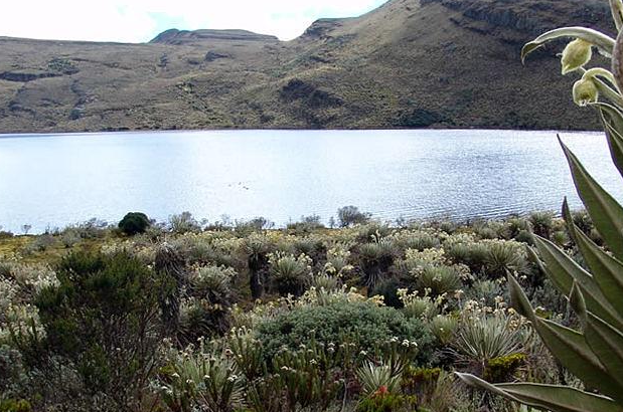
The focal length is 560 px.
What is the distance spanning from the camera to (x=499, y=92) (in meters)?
73.9

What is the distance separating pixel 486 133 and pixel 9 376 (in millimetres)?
66494

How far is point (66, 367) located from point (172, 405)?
2.55 ft

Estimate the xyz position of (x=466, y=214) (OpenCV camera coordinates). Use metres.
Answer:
(6.13, 0.33, 22.10)

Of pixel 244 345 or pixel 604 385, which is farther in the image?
pixel 244 345

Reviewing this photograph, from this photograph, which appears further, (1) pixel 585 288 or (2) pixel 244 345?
(2) pixel 244 345

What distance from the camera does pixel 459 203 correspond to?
993 inches

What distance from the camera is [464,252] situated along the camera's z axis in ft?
32.8

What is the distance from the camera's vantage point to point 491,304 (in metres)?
6.78

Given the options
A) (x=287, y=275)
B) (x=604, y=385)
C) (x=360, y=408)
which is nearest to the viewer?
(x=604, y=385)

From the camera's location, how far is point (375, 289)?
28.1 ft

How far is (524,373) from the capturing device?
4.54 meters

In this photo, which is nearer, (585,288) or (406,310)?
(585,288)

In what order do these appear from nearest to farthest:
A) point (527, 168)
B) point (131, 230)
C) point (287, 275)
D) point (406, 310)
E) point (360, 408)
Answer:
1. point (360, 408)
2. point (406, 310)
3. point (287, 275)
4. point (131, 230)
5. point (527, 168)

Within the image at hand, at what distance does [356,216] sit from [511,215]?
5.40 meters

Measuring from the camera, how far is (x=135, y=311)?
4.27 meters

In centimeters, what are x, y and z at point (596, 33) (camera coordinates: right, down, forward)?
(51, -31, 99)

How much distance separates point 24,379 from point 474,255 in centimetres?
730

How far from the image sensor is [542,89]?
6898cm

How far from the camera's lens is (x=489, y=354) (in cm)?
489

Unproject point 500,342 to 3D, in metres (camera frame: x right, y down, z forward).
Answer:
(1.65, 1.19, 4.92)

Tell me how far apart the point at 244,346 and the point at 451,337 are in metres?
2.04

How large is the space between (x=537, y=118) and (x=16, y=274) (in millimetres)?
66142
